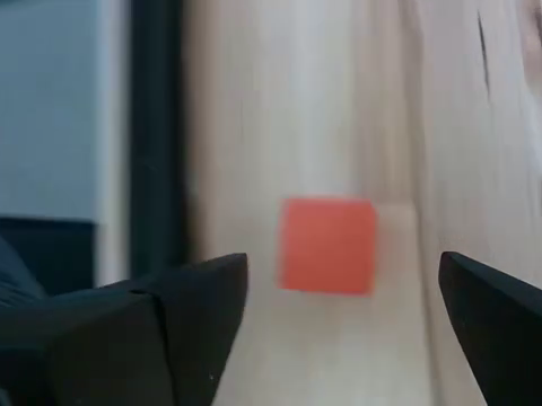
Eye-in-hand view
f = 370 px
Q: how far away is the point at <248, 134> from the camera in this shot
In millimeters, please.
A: 156 mm
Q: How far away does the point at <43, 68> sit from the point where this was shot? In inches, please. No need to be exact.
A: 8 in
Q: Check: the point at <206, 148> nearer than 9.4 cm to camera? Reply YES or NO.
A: NO
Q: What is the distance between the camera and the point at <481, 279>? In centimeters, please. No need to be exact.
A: 8 cm
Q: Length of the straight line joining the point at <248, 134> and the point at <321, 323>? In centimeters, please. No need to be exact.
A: 8 cm
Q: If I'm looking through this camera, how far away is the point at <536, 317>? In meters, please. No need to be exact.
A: 0.06 m
